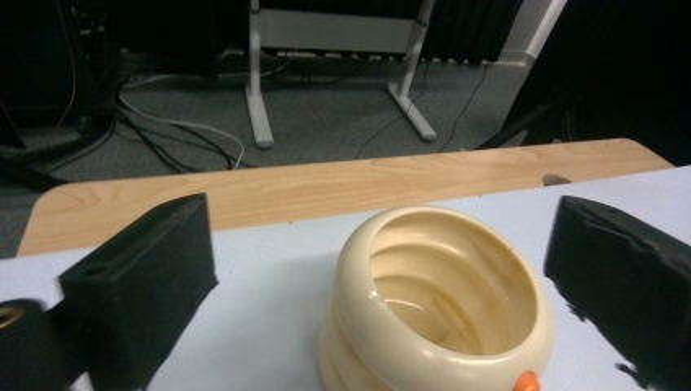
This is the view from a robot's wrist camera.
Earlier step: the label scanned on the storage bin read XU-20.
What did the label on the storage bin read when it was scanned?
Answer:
XU-20
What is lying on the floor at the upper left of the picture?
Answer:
Cables
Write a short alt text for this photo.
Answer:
A cream-coloured, ridged cup sits on a white-covered table between two dark gripper jaws.
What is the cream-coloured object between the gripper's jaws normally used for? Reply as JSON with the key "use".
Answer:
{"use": "holding drinks"}
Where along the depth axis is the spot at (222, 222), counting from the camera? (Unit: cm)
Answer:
31.1 cm
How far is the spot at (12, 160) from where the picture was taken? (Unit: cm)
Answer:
100.9 cm
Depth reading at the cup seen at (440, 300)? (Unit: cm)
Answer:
22.8 cm
